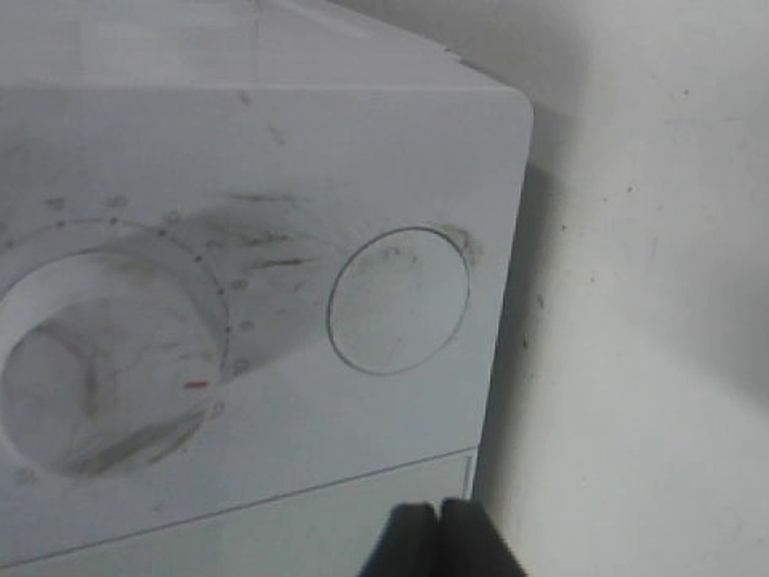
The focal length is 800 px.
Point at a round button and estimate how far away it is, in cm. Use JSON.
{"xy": [398, 298], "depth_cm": 17.9}
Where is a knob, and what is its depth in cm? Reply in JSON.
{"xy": [103, 366], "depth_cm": 13.5}
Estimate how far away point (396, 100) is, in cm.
15.8
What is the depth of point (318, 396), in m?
0.181
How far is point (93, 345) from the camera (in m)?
0.133
